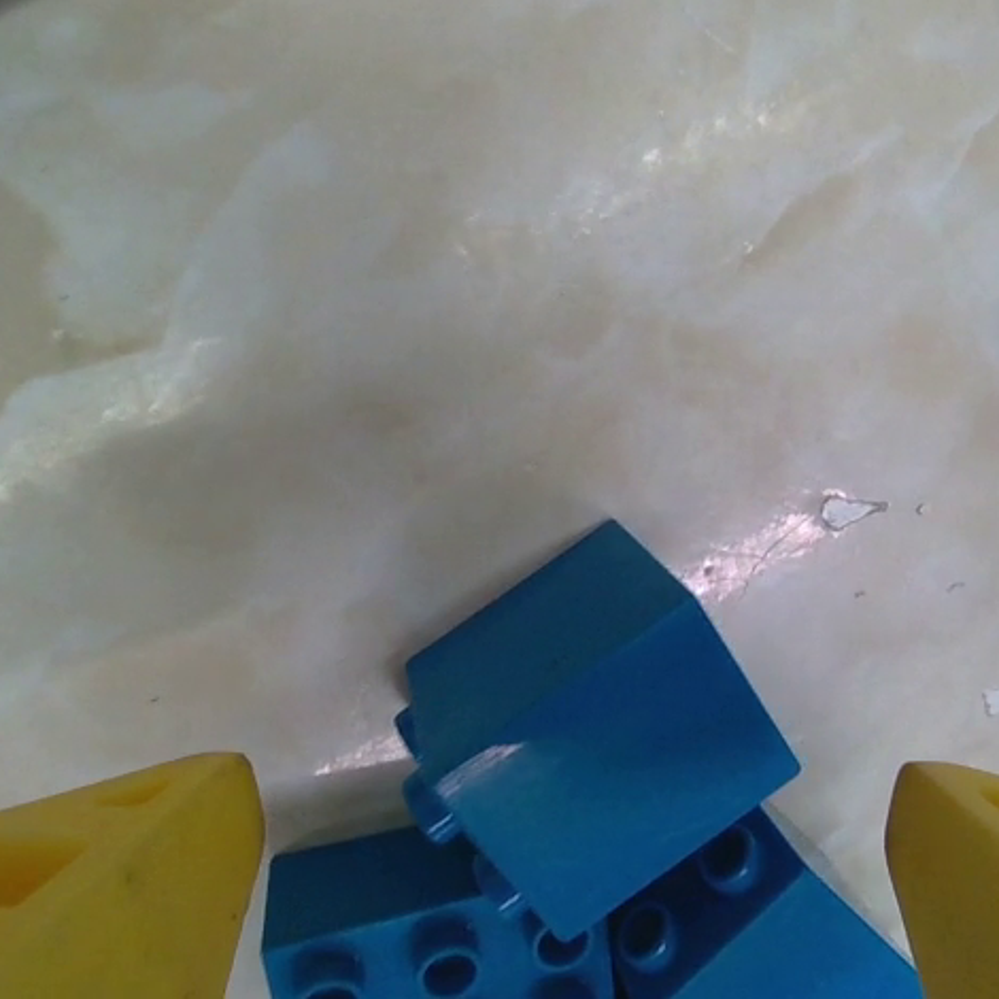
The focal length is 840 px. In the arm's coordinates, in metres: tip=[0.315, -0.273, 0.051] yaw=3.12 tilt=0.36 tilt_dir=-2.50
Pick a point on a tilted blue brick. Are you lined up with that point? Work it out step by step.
Tilted blue brick: pixel (594, 723)
Where the gripper would land: (561, 772)
Error right in the picture ≈ 0.004 m
Error up in the picture ≈ 0.006 m
Picture right, in the arm's axes = (cos(yaw), sin(yaw)) = (cos(3.12), sin(3.12)) = (-1.000, 0.022)
Picture up, in the arm's axes = (-sin(yaw), cos(yaw)) = (-0.022, -1.000)
Move = error right × picture right + error up × picture up = 0.004 × (-1.000, 0.022) + 0.006 × (-0.022, -1.000) = (-0.004, -0.006) m
Target = tip + move = (0.315, -0.273) + (-0.004, -0.006) = (0.311, -0.279) m
Length of the move = √((-0.004)² + (-0.006)²) = 0.007 m
Lined up (within 0.02 m)? 0.007 < 0.02, so yes
